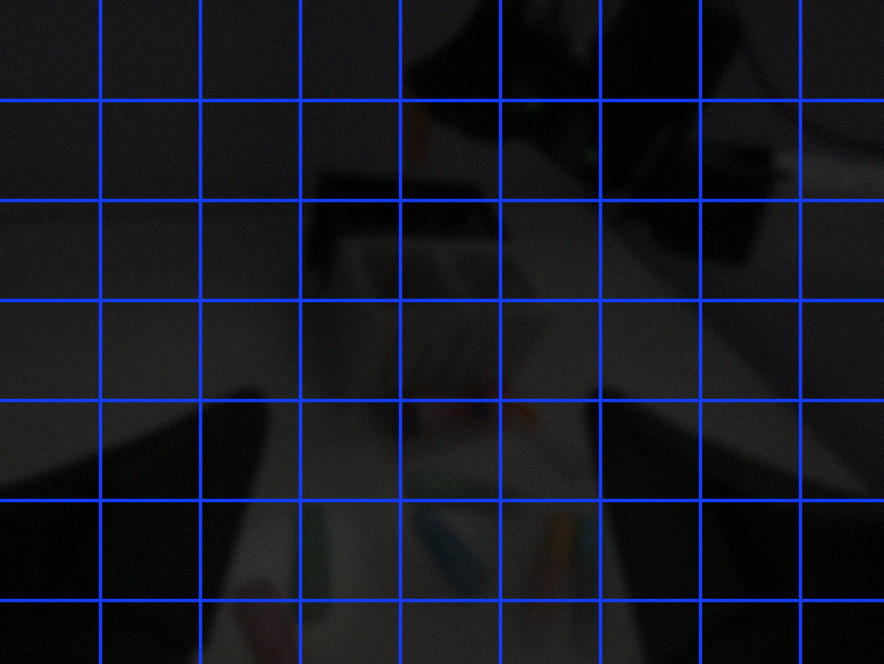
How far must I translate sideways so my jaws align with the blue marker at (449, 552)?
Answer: 9 millimeters right
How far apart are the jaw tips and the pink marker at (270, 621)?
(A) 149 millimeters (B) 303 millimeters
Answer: B
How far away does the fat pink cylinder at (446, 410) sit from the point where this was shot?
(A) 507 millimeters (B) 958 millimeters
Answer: A
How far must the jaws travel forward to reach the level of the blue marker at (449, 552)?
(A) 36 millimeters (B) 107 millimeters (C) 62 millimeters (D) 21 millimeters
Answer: C
